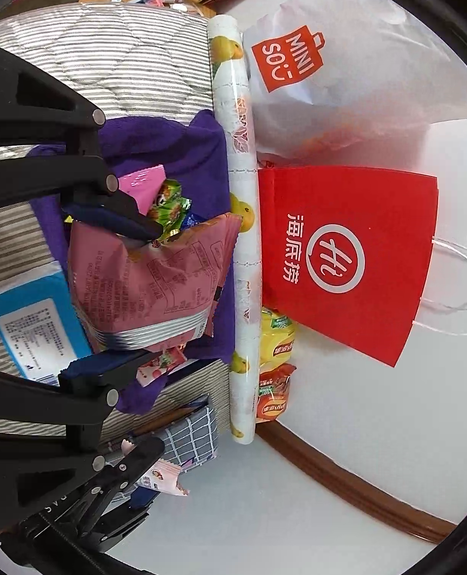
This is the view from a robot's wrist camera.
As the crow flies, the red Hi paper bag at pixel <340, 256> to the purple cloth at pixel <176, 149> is 23 cm.
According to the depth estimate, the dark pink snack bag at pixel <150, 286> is 9 cm from the camera.
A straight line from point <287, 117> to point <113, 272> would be 27 cm long.
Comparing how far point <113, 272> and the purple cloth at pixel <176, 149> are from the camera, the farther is the purple cloth at pixel <176, 149>.
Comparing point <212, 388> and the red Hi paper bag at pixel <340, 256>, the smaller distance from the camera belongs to the red Hi paper bag at pixel <340, 256>.
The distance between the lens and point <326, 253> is 27 cm.
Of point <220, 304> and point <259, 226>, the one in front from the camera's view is point <259, 226>.
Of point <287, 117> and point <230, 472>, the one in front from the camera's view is point <287, 117>.
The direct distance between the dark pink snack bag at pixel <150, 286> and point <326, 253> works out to 24 cm.
